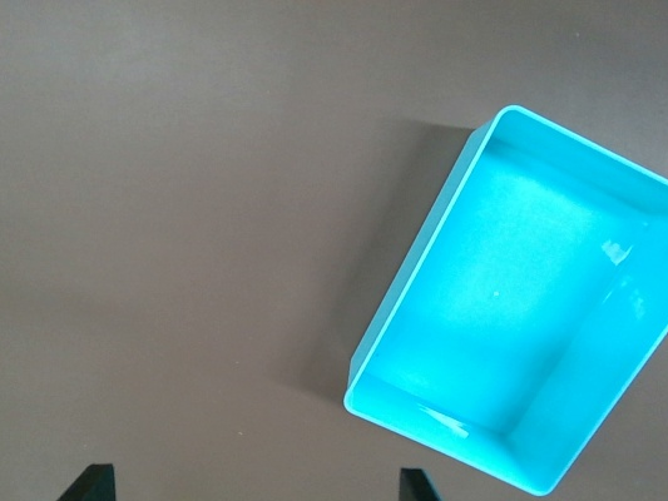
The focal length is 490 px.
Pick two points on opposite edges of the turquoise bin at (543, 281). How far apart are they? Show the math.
Actual size ≈ 32.3 cm
Opposite edges: (453, 456), (613, 154)
Size in pixels = √((613 - 453)² + (456 - 154)²) = 342 px
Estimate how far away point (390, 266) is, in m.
0.552
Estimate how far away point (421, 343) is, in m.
0.574
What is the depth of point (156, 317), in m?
0.584
